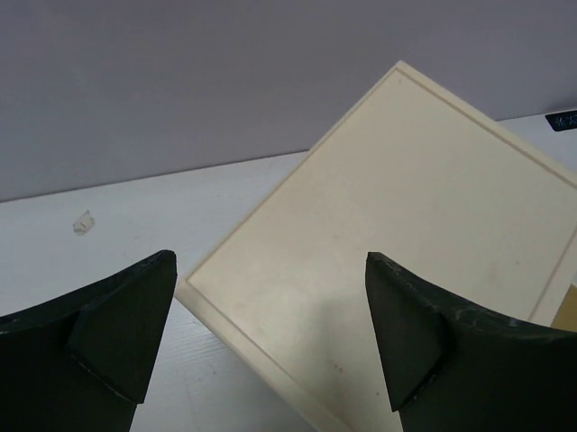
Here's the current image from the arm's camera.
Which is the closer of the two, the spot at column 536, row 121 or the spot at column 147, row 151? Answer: That would be the spot at column 147, row 151.
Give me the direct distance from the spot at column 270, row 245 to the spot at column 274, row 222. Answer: Estimated: 0.014 m.
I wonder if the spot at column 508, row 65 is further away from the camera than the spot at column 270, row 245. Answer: Yes
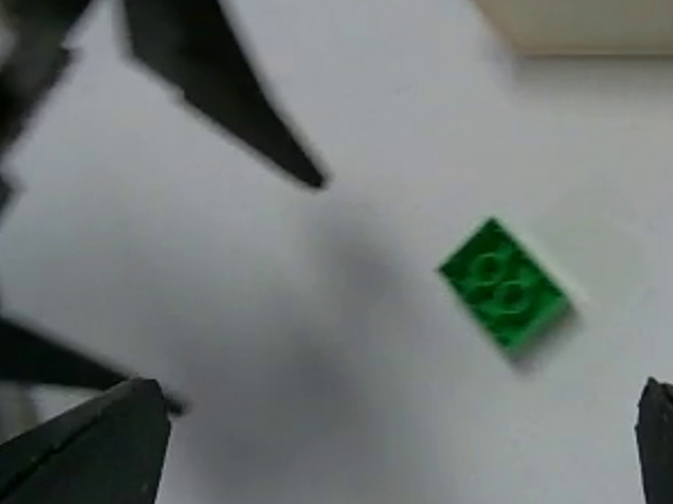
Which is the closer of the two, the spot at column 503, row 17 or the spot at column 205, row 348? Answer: That would be the spot at column 503, row 17.
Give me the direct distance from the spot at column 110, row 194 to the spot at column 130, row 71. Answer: Estimated: 0.078 m.
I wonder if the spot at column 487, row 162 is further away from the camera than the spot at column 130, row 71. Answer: No
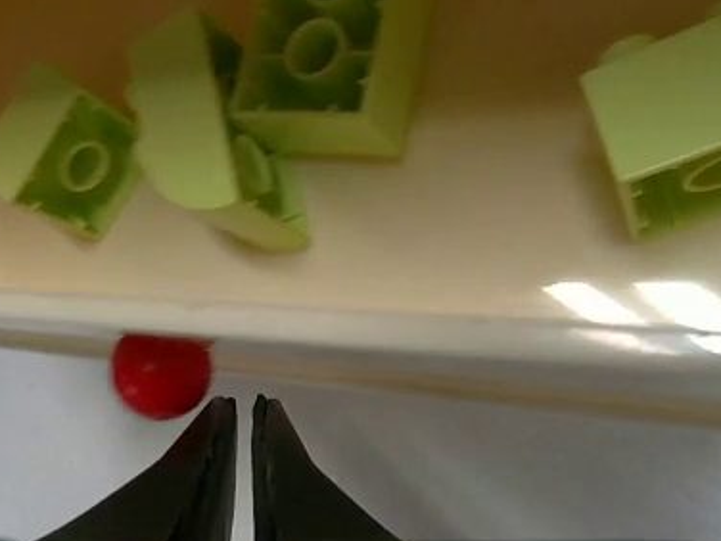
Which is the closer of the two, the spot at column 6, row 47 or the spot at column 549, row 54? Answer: That would be the spot at column 549, row 54.
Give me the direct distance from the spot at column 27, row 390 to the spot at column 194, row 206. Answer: Estimated: 0.203 m.
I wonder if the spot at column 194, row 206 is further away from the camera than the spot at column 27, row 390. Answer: No
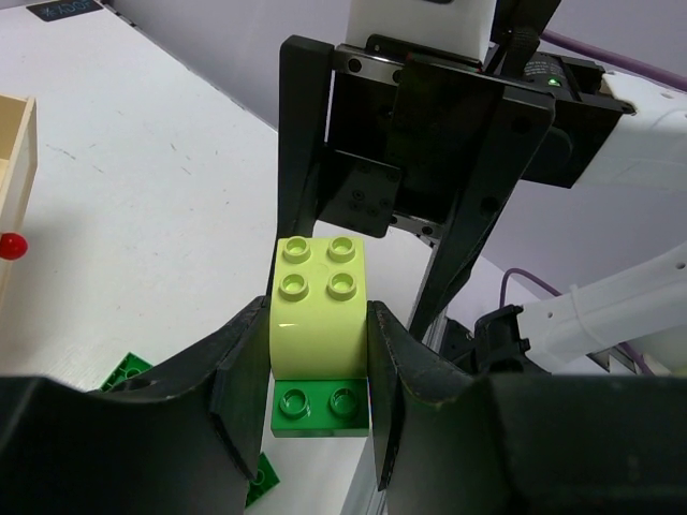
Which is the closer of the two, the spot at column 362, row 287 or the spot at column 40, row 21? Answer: That would be the spot at column 362, row 287.
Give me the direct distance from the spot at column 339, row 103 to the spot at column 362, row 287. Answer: Estimated: 0.096 m.
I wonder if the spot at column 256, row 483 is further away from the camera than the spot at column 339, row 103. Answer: Yes
